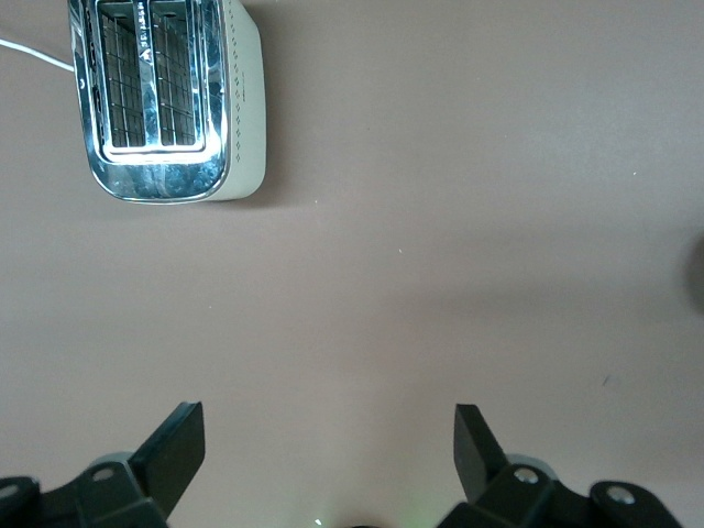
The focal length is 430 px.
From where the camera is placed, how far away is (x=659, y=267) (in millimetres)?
608

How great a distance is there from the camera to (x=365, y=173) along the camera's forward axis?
60.3 cm

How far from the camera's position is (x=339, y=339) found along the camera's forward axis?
64.5 centimetres

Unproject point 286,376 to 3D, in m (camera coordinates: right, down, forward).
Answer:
(-0.106, 0.167, 0.659)

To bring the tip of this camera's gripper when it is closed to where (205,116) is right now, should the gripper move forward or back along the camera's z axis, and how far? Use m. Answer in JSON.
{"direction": "forward", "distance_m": 0.263}

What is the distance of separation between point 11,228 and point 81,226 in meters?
0.11

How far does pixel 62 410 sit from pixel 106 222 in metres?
0.32

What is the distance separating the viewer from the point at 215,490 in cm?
69.7

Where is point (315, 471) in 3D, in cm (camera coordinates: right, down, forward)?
(-6.5, 32.7, 68.4)

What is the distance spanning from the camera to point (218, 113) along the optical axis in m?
0.43

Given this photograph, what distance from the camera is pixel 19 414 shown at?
68.8 centimetres

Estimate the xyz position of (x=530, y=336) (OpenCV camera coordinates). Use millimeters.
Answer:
(261, 100, 632)

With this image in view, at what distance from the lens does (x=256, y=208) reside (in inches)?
24.30

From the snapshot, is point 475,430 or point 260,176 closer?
point 475,430

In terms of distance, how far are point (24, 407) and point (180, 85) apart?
0.59 meters

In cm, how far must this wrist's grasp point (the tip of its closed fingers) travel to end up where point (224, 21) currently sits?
42.4

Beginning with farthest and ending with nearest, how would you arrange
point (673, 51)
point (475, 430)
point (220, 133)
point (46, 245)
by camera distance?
1. point (46, 245)
2. point (673, 51)
3. point (220, 133)
4. point (475, 430)

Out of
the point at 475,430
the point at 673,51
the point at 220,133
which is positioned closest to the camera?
the point at 475,430

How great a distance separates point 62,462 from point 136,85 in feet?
2.03

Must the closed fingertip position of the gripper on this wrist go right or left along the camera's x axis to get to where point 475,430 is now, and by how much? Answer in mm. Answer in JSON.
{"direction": "right", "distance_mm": 47}

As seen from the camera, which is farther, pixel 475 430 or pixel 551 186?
pixel 551 186

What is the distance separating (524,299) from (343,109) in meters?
0.38

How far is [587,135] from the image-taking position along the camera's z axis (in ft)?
1.91

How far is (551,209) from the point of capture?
0.60 m

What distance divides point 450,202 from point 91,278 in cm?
54.9

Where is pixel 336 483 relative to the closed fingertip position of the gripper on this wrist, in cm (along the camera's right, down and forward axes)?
(-2.1, 28.5, 52.2)

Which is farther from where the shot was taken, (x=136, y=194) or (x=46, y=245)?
(x=46, y=245)
